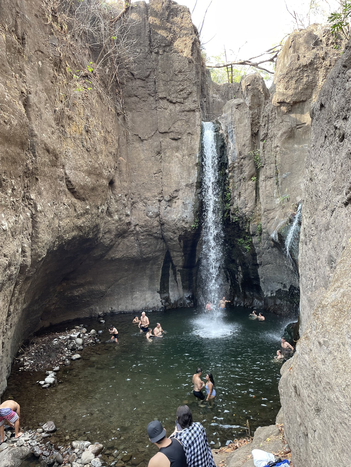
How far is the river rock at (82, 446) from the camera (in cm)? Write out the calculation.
Edge pixels: (71, 442), (90, 444)
True span ≈ 38.1 cm
Span in pixels = √((90 − 71)² + (444 − 442)²) = 19 px
Focal length ≈ 310 px
Distance from the camera = focal length × true span / span in pixels = 310 × 38.1 / 19 = 621.6 cm
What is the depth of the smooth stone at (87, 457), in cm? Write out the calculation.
Edge pixels: (81, 457), (94, 457)
True span ≈ 25.9 cm
Span in pixels = 94 − 81 = 13 px
Distance from the camera = focal length × true span / span in pixels = 310 × 25.9 / 13 = 617.6 cm
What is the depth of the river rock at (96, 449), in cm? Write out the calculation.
Edge pixels: (90, 444), (101, 452)
True span ≈ 26.0 cm
Span in pixels = √((101 − 90)² + (452 − 444)²) = 14 px
Distance from the camera = focal length × true span / span in pixels = 310 × 26.0 / 14 = 575.7 cm
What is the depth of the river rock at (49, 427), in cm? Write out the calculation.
Edge pixels: (42, 427), (56, 427)
True span ≈ 31.3 cm
Span in pixels = 56 − 42 = 14 px
Distance from the camera = focal length × true span / span in pixels = 310 × 31.3 / 14 = 693.1 cm
